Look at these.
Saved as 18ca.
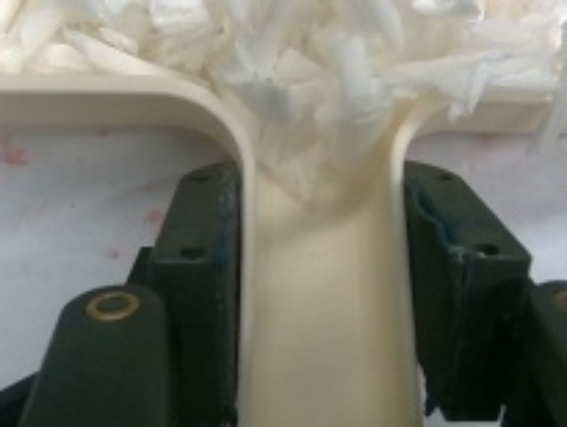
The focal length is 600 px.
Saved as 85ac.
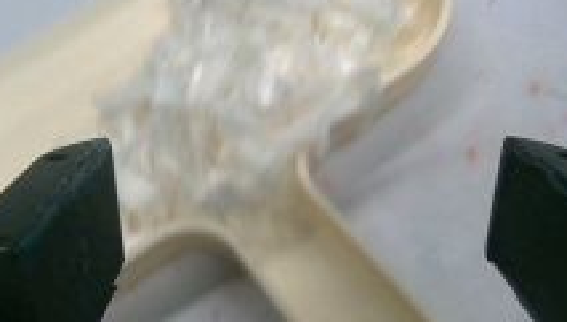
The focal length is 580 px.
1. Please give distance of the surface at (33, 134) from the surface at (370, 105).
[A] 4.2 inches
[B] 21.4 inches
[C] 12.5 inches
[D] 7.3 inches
A
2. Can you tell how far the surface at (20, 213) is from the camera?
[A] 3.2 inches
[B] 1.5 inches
A
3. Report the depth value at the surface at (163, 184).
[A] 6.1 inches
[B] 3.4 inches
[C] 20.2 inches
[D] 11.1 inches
A
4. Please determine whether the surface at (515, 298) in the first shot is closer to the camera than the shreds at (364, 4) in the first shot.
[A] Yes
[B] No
A
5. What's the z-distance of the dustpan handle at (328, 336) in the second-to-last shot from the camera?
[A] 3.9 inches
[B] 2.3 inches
A
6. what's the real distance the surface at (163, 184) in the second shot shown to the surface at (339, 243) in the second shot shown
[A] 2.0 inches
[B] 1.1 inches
A
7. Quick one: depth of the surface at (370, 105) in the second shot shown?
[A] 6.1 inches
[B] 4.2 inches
A
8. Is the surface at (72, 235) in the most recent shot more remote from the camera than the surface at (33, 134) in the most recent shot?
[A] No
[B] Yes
A
